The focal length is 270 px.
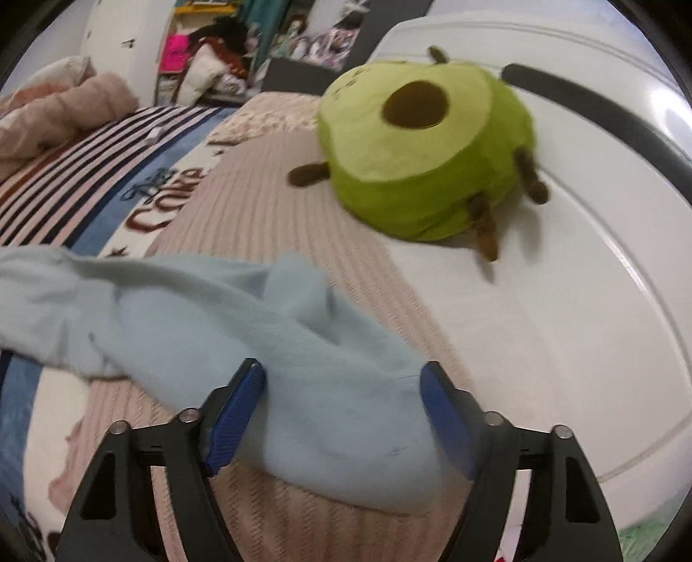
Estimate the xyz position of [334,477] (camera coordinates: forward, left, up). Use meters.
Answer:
(0.099, 0.002, -0.082)

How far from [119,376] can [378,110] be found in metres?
0.366

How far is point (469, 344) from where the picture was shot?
0.600 ft

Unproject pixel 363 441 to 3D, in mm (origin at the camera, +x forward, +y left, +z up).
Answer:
(106, -11, -65)

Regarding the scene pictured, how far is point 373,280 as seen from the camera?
22.2cm

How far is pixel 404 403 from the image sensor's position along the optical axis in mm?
114

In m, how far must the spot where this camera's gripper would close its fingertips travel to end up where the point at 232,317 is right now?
0.065

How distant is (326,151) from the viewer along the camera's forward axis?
0.340m

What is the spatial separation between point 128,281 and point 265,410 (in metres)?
0.144

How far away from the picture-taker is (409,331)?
0.178 meters

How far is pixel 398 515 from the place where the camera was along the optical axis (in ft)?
0.317

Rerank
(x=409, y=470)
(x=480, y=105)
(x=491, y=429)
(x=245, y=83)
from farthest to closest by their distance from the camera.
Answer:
(x=245, y=83), (x=480, y=105), (x=409, y=470), (x=491, y=429)

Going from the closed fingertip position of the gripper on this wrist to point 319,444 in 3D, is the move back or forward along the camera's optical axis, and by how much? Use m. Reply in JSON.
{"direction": "back", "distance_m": 0.022}

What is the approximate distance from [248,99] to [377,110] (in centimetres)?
159.3

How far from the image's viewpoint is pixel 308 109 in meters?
0.770

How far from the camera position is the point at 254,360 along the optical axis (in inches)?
4.44

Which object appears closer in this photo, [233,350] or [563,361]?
[233,350]

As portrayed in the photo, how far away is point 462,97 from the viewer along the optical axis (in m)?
0.218

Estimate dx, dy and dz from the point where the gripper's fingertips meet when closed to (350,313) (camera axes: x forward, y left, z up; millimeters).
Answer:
(28, -5, 25)

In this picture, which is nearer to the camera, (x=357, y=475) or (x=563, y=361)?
(x=357, y=475)

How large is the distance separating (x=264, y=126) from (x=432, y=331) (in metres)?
0.642

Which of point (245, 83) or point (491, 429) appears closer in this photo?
point (491, 429)

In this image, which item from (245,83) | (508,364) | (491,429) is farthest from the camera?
(245,83)

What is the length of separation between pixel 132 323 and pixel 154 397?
0.186 feet

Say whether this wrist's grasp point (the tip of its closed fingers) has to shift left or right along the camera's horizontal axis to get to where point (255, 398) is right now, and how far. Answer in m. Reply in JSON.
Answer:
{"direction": "left", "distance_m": 0.038}

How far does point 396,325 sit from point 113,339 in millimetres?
193

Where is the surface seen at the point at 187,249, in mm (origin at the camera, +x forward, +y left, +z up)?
(217, 142, 42)
